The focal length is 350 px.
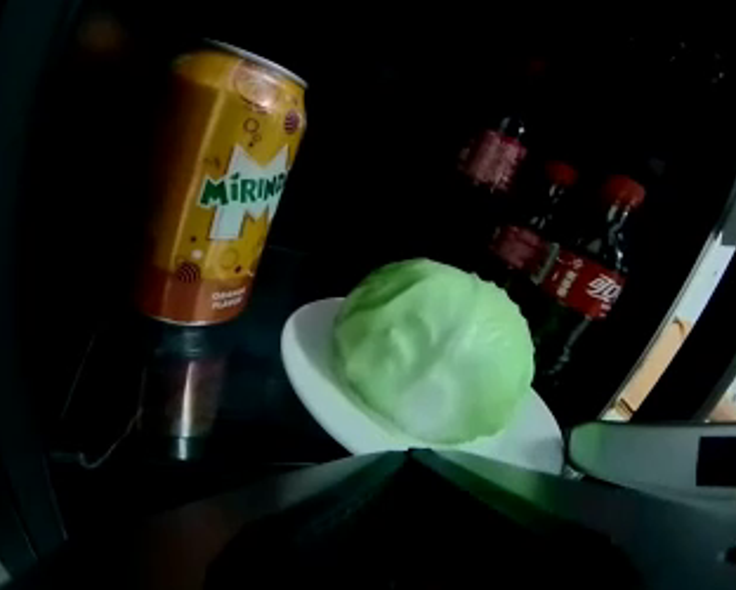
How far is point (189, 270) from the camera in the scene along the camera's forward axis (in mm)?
123

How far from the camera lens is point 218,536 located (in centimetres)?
5.3

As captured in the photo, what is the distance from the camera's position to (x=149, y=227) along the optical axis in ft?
0.383

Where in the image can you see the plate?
[314, 371]

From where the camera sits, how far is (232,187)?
0.114m

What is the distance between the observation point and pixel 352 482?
0.085m

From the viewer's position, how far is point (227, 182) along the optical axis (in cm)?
11.3

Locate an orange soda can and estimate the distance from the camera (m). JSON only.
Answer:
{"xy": [215, 192], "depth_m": 0.113}
